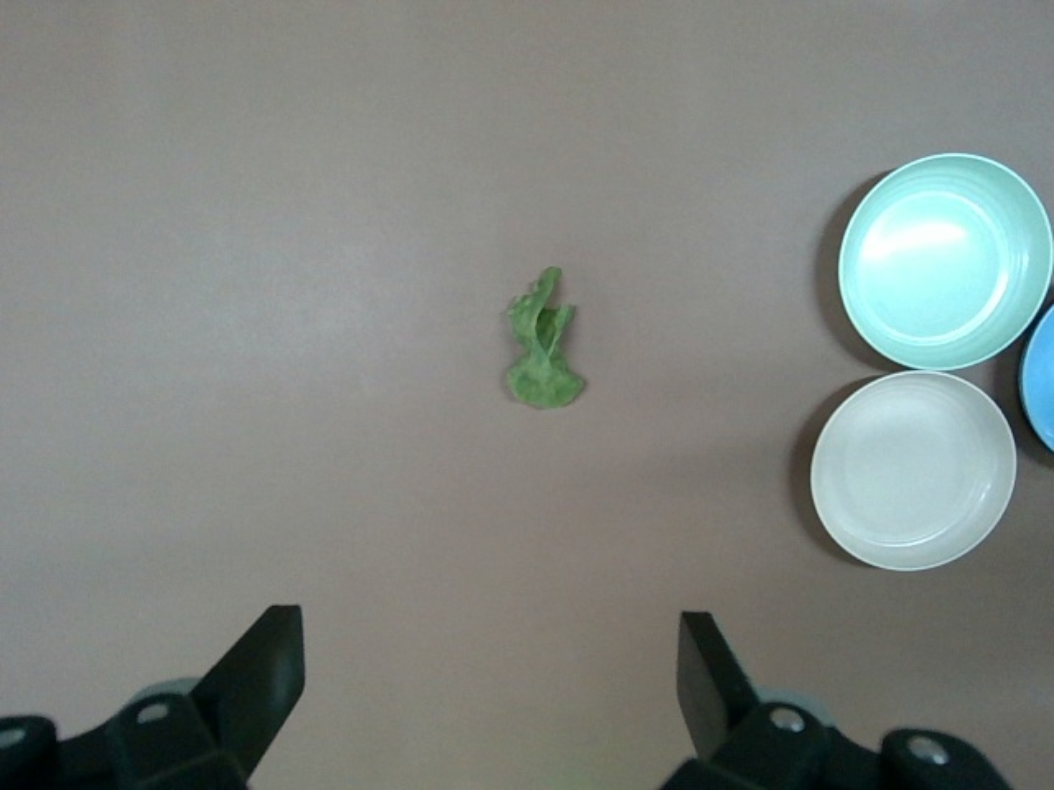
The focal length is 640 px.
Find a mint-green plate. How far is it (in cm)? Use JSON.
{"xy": [946, 259], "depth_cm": 60.4}
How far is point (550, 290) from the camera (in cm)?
60.5
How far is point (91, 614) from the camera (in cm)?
65.8
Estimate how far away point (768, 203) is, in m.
0.61
